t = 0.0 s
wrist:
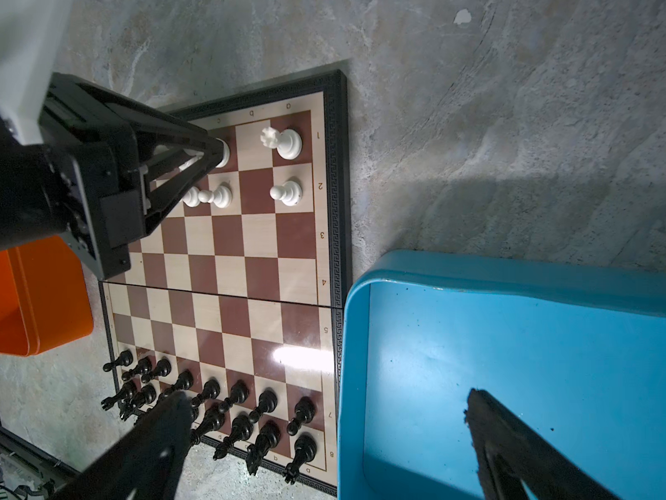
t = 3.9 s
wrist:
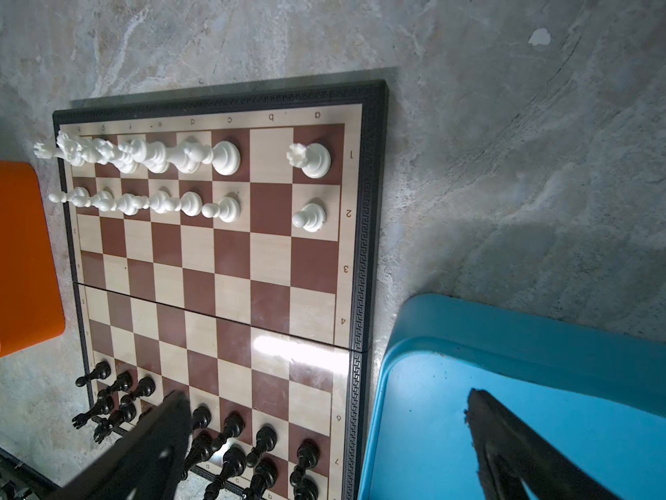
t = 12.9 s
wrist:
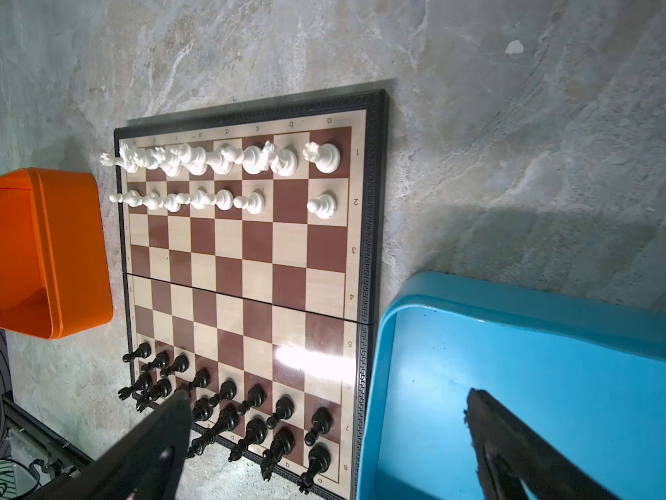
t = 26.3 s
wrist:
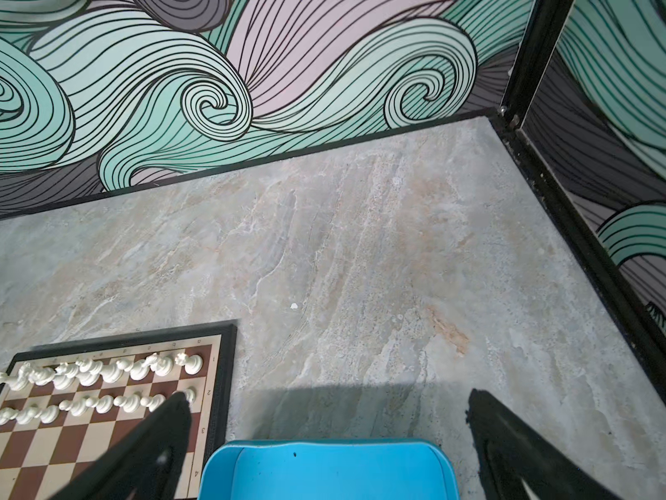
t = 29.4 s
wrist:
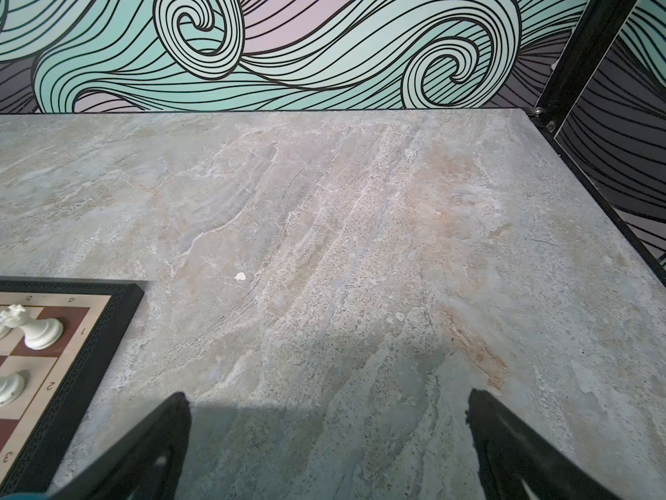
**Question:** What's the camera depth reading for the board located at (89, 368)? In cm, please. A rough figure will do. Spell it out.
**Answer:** sixteen centimetres

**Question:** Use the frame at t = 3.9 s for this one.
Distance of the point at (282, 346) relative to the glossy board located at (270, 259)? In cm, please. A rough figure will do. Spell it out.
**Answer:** six centimetres

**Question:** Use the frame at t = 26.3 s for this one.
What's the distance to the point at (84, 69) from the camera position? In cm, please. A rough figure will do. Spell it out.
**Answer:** thirty-nine centimetres

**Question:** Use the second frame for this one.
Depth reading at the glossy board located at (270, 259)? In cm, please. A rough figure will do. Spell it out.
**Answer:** nineteen centimetres

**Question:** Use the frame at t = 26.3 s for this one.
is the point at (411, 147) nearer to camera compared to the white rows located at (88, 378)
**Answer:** no

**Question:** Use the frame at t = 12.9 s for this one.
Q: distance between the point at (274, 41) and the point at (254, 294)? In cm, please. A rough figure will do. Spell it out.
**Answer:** nineteen centimetres

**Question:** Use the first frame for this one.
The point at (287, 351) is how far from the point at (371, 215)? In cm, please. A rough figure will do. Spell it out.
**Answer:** twelve centimetres

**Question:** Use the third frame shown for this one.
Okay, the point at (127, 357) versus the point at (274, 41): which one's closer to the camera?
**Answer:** the point at (274, 41)

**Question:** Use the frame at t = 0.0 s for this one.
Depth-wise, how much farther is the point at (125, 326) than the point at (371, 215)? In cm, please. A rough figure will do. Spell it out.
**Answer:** ten centimetres

